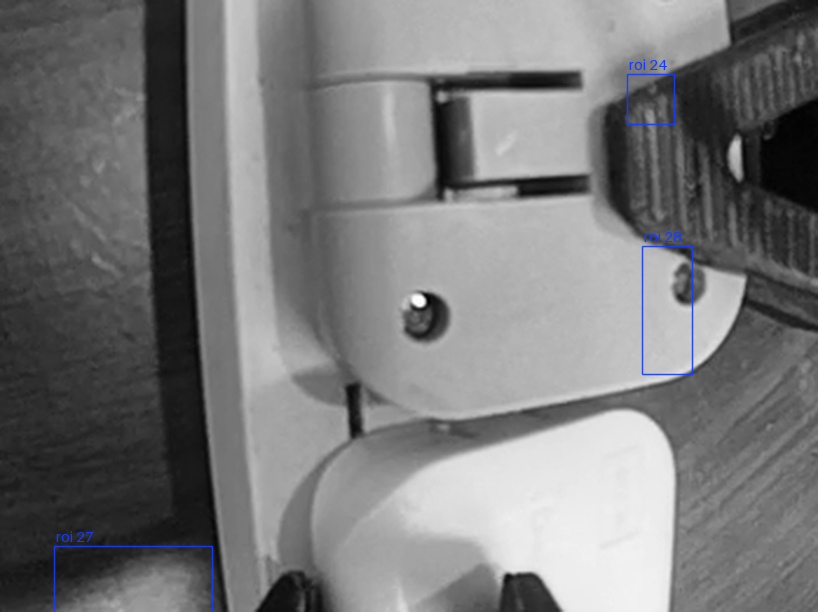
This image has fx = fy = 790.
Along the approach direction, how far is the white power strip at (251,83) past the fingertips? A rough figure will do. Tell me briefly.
Around 3cm forward.
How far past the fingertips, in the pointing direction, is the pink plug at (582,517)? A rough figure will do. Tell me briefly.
1cm.
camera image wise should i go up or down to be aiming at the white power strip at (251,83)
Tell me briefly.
Should be up.
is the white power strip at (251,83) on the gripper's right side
nope
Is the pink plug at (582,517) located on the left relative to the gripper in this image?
nope
